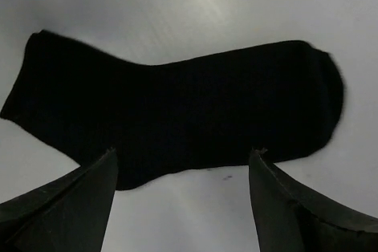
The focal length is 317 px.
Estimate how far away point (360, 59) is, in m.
0.230
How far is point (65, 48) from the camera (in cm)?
23.9
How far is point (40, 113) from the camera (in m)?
0.247
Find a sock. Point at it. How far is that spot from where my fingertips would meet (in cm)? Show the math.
Where the fingertips would meet: at (181, 160), depth ≈ 14.9 cm
Sock: at (169, 119), depth ≈ 24.2 cm
Ahead = object depth - fingertip depth = 24.2 - 14.9 = 9.3 cm
Right of the fingertips ≈ -1.2 cm
Down from the fingertips ≈ -2.0 cm
Straight-line distance = √(ahead² + right² + down²) = √(9.3² + (-1.2)² + (-2.0)²) = 9.6 cm
